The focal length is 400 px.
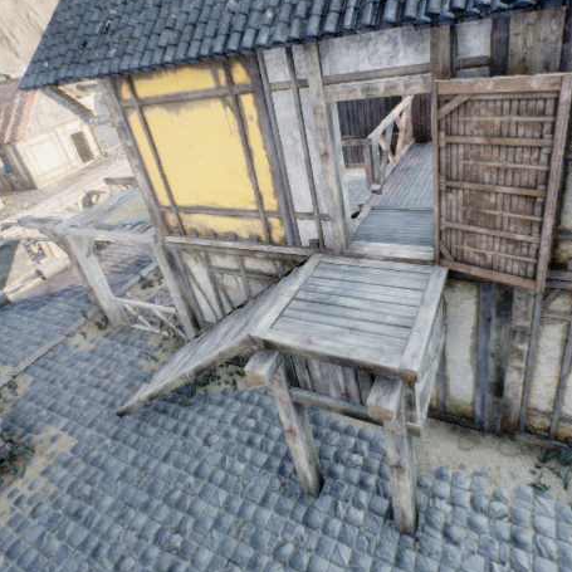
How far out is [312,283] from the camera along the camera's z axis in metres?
5.28

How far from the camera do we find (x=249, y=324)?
5186mm

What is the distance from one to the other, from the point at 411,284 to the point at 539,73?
8.26 feet

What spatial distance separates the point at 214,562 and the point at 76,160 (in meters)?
27.5

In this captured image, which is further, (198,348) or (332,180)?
(198,348)

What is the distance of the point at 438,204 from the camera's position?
4.50 m

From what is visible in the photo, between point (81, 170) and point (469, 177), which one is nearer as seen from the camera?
point (469, 177)

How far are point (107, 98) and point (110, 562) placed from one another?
6757mm

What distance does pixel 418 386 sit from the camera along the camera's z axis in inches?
160

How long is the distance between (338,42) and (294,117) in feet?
3.38

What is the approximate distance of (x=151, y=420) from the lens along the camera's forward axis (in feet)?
26.4

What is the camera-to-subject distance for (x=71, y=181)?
80.8 feet

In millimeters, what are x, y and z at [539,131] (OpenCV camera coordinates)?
(2279, -1391, 3404)

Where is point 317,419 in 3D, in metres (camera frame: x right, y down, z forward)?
(0.56, 2.28, 7.28)

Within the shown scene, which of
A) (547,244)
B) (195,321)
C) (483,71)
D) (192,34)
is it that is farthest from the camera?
(195,321)

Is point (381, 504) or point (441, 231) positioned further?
point (381, 504)

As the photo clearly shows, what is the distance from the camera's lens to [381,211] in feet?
22.4

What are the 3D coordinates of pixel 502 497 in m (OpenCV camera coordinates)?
(2.94, 2.82, 5.68)

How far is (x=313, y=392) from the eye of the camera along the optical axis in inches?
190

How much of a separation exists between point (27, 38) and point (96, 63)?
73.4 m

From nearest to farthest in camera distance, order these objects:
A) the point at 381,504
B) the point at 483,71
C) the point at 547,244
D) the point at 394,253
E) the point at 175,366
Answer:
the point at 483,71 < the point at 547,244 < the point at 394,253 < the point at 381,504 < the point at 175,366

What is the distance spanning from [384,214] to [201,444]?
16.7 ft

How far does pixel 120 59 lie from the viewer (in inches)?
195
